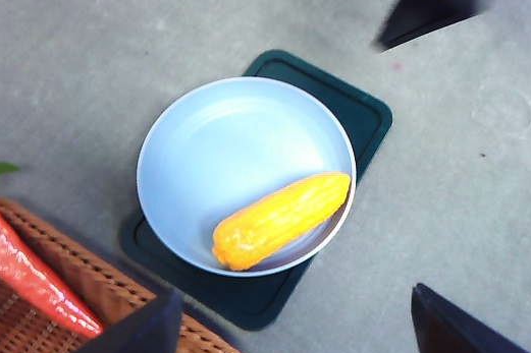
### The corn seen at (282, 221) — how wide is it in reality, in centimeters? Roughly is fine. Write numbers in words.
five centimetres

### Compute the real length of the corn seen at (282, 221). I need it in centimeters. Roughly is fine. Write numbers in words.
fourteen centimetres

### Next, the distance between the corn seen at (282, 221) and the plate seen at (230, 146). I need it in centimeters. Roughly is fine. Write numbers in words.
eleven centimetres

